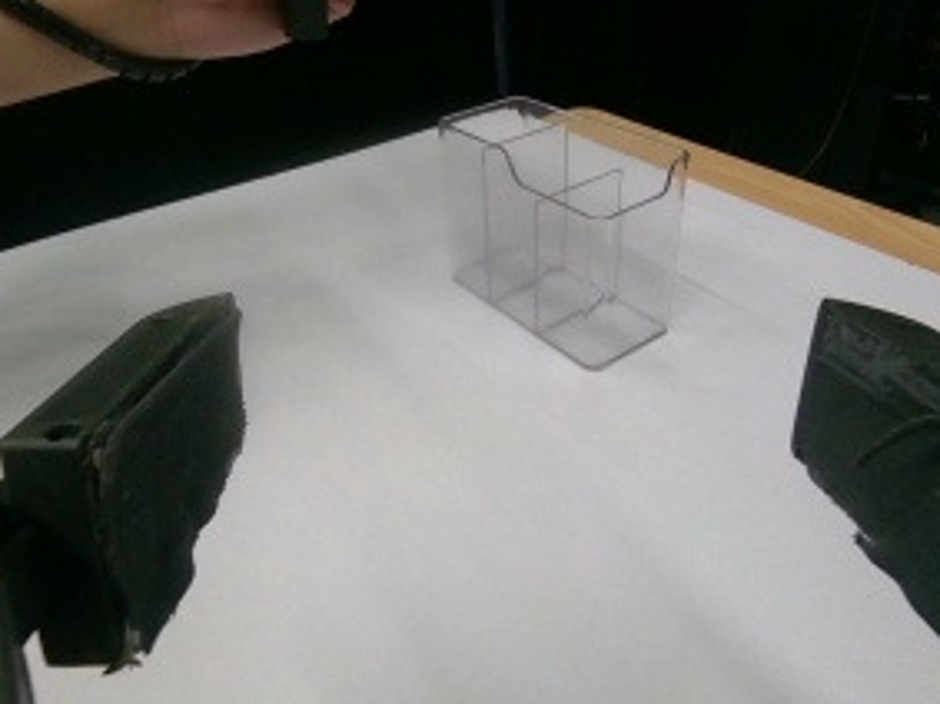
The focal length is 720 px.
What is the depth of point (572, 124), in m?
0.40
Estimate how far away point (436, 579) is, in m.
0.27
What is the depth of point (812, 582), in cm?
25.7
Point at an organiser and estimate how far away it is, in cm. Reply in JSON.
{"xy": [539, 217], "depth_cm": 34.9}
